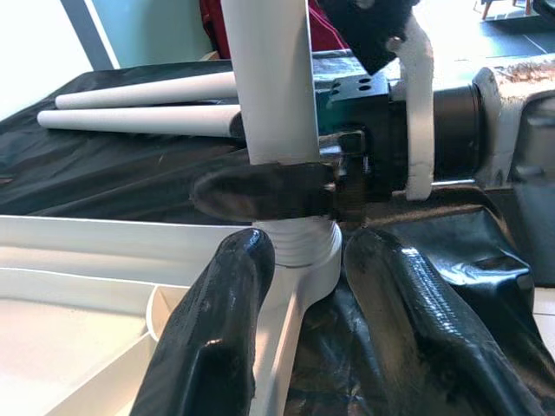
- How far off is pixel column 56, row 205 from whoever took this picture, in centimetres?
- 31.5 centimetres
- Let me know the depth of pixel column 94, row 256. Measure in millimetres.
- 248 millimetres
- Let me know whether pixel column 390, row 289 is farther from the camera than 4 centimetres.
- yes
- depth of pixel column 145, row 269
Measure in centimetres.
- 23.2 centimetres
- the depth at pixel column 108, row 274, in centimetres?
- 23.3 centimetres
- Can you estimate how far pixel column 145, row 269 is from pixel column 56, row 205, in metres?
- 0.146 metres
